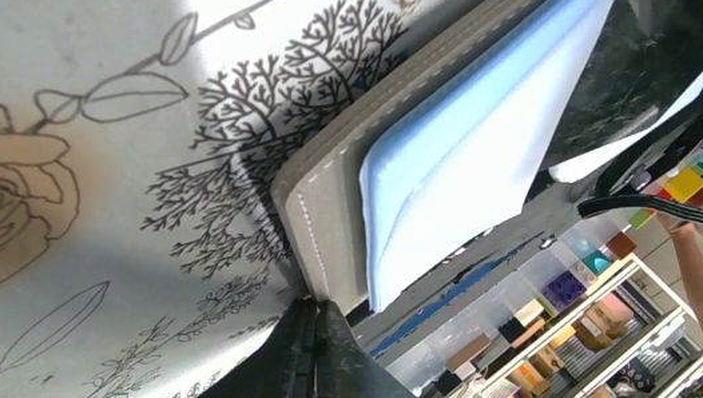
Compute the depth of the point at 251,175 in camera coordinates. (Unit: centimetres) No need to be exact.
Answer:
9 cm.
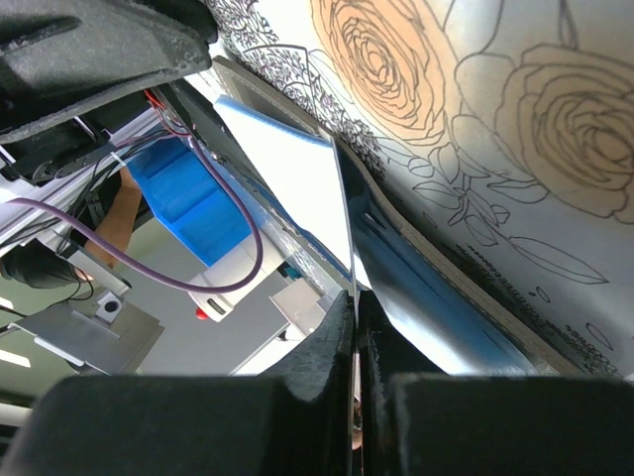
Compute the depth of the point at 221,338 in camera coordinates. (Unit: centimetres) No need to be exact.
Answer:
237 cm.
